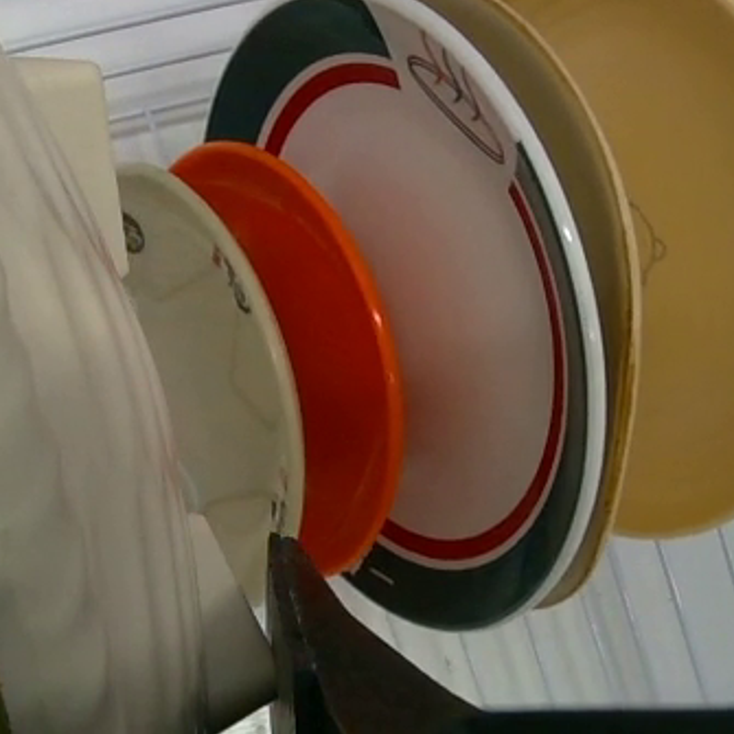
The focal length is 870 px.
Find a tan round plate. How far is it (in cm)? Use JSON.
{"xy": [710, 112], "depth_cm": 22.8}
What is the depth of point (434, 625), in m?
0.27
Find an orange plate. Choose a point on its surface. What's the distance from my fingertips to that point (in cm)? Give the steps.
Where the fingertips would meet: at (210, 559), depth ≈ 14.9 cm
Orange plate: at (303, 253), depth ≈ 25.1 cm
Forward = object depth - fingertip depth = 25.1 - 14.9 = 10.2 cm
Right of the fingertips ≈ 2.3 cm
Down from the fingertips ≈ -7.5 cm
Straight-line distance = √(forward² + right² + down²) = √(10.2² + 2.3² + (-7.5)²) = 12.9 cm
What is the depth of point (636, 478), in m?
0.27
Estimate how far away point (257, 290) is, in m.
0.23
